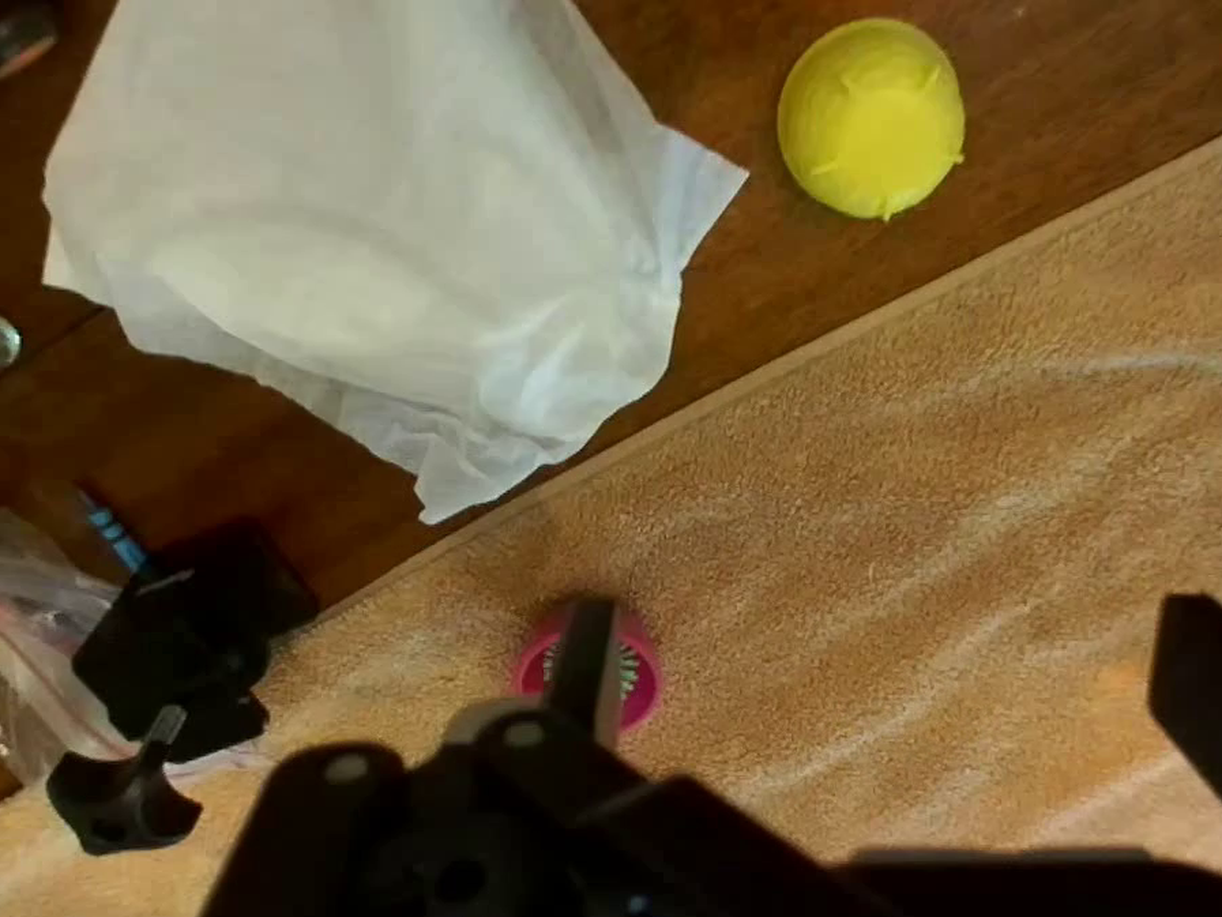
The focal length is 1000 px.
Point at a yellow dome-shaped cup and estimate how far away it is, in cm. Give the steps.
Pixel: (868, 120)
Opposite edges: (803, 187), (941, 49)
Span in the image = √((941 − 803)² + (187 − 49)²) = 195 px
Physical span ≈ 5.6 cm
Depth = focal length × physical span ÷ span in the image = 1000 × 5.6 ÷ 195 = 28.7 cm
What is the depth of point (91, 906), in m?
0.498
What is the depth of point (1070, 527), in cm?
40.8
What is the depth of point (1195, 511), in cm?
40.8
